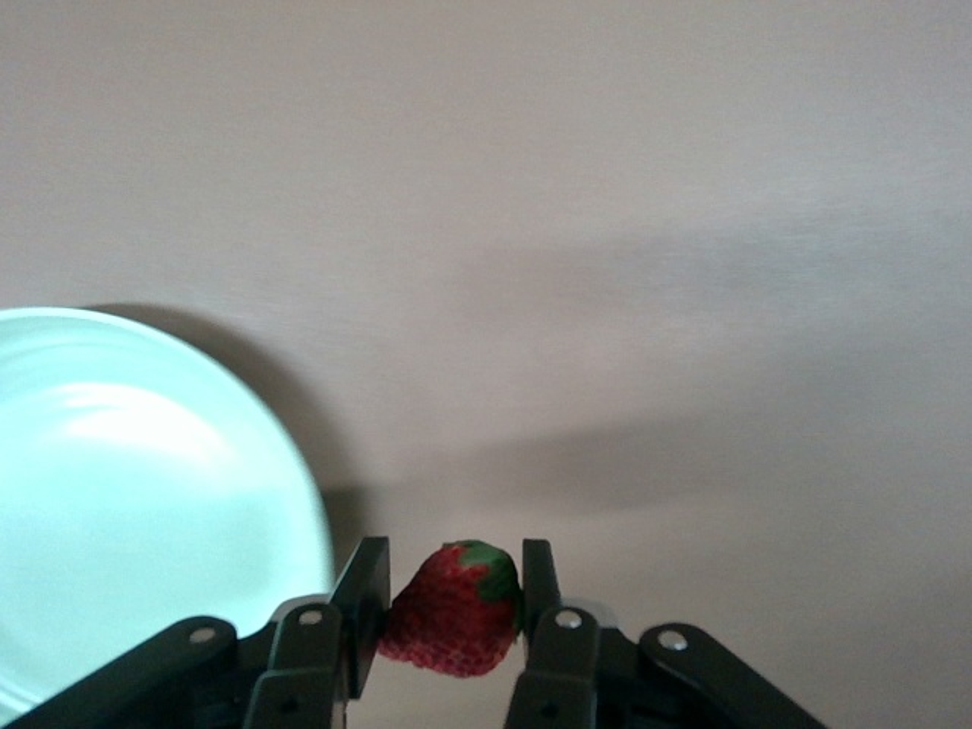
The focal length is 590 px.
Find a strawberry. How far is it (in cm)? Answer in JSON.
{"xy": [453, 618], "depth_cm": 13.6}
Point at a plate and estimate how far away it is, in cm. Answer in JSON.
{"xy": [160, 500], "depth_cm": 24.0}
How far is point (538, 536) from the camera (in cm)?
25.1
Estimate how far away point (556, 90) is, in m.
0.234
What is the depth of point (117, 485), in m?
0.240
